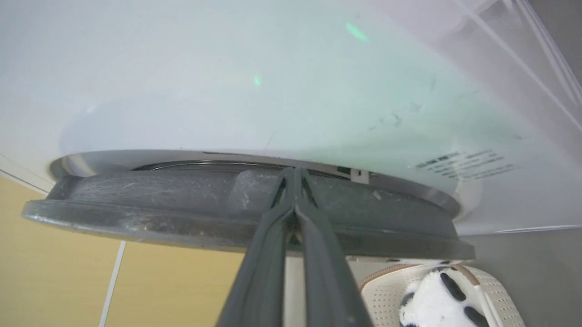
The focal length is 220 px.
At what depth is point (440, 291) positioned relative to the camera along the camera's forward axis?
40.8 centimetres

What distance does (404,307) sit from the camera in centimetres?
49.5

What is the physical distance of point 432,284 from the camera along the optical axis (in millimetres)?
429

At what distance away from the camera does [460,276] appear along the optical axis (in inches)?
14.85

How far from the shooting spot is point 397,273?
1.588ft

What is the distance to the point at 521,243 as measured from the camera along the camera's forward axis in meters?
0.406

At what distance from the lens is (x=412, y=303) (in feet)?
1.557

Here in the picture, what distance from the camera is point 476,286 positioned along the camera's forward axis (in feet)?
1.110

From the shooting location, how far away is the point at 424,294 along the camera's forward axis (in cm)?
43.8
